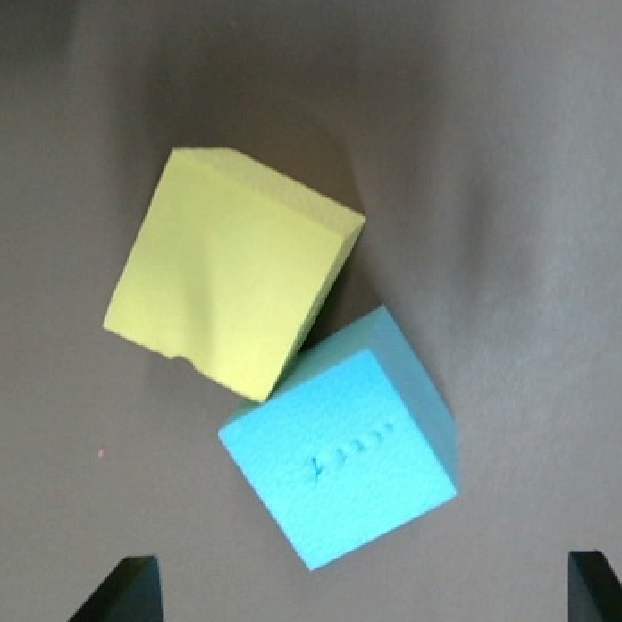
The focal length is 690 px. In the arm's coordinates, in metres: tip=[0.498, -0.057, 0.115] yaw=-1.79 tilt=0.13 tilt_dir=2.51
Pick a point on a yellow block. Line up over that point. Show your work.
Yellow block: at (238, 254)
Where the gripper would land: (386, 451)
Gap right in the picture ≈ -0.044 m
Gap up in the picture ≈ 0.065 m
Picture right, in the arm's axes = (cos(yaw), sin(yaw)) = (cos(-1.79), sin(-1.79)) = (-0.217, -0.976)
Picture up, in the arm's axes = (-sin(yaw), cos(yaw)) = (0.976, -0.217)
Move = gap right · picture right + gap up · picture up = -0.044 · (-0.217, -0.976) + 0.065 · (0.976, -0.217) = (0.073, 0.029) m
New position = tip + move = (0.498, -0.057) + (0.073, 0.029) = (0.571, -0.028) m
Length of the move = √(0.073² + 0.029²) = 0.079 m
Lined up to begin with (within 0.02 m)? 0.079 ≥ 0.02, so no
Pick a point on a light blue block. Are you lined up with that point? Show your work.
Light blue block: at (345, 453)
Where the gripper would land: (386, 451)
Gap right in the picture ≈ -0.013 m
Gap up in the picture ≈ 0.000 m
Picture right, in the arm's axes = (cos(yaw), sin(yaw)) = (cos(-1.79), sin(-1.79)) = (-0.217, -0.976)
Picture up, in the arm's axes = (-sin(yaw), cos(yaw)) = (0.976, -0.217)
Move = gap right · picture right + gap up · picture up = -0.013 · (-0.217, -0.976) + 0.000 · (0.976, -0.217) = (0.003, 0.013) m
New position = tip + move = (0.498, -0.057) + (0.003, 0.013) = (0.501, -0.044) m
Length of the move = √(0.003² + 0.013²) = 0.013 m
Lined up (within 0.02 m)? 0.013 < 0.02, so yes
